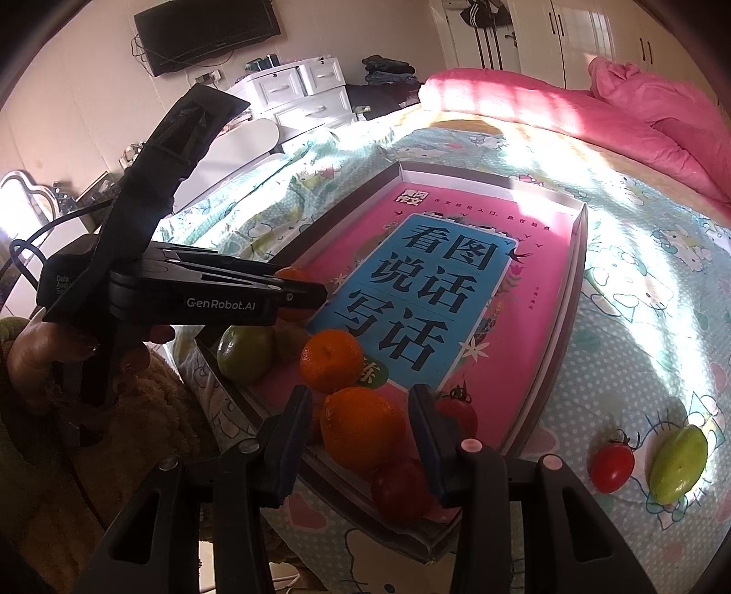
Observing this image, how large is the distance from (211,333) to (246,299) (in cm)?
12.0

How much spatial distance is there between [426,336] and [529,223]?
160mm

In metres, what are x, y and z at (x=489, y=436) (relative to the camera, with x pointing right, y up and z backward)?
(0.069, -0.063, -0.132)

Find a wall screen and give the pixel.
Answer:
[205,32]

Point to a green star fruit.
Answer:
(678, 463)

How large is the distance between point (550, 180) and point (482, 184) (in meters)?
0.14

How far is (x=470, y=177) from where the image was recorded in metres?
0.26

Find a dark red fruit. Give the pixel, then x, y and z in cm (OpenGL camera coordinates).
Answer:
(402,489), at (1.8, -7.5, -10.7)

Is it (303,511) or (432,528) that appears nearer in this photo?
(432,528)

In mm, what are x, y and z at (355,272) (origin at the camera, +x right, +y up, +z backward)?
(-6, 40, -235)

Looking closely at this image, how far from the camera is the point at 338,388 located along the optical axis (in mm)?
154

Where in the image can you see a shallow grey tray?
[574,292]

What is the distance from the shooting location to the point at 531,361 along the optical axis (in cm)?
14.9

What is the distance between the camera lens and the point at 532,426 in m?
0.10

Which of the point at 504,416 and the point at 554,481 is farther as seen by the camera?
the point at 504,416

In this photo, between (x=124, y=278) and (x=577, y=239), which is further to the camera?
(x=577, y=239)

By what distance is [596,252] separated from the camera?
0.626ft

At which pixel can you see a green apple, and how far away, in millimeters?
(244,354), 171 millimeters

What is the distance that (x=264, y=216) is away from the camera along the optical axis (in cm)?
35.5

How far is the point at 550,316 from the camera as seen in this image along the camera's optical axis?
16.3 centimetres

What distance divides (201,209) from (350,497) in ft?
1.96

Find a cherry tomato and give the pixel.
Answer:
(612, 462)

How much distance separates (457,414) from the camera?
125 millimetres
